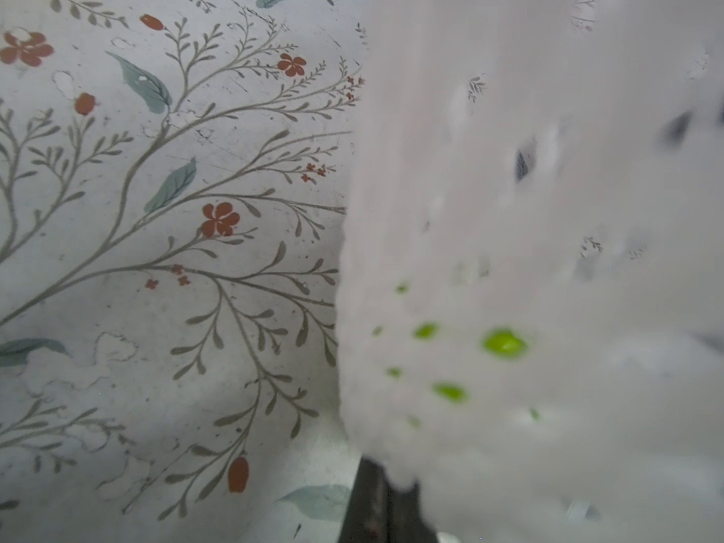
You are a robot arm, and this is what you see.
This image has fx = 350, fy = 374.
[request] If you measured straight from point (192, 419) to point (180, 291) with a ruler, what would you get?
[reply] approximately 1.7 inches
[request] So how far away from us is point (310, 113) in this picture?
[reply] approximately 6.8 inches
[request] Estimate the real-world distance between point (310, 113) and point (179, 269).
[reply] approximately 3.6 inches
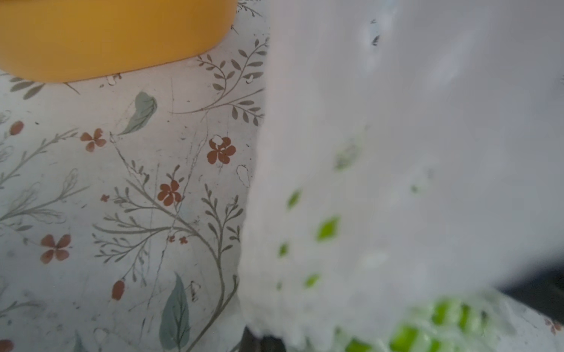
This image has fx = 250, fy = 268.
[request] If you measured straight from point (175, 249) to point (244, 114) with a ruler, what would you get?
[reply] approximately 3.2 inches
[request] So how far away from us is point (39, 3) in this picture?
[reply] approximately 3.6 inches
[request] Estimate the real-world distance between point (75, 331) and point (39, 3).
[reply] approximately 5.0 inches
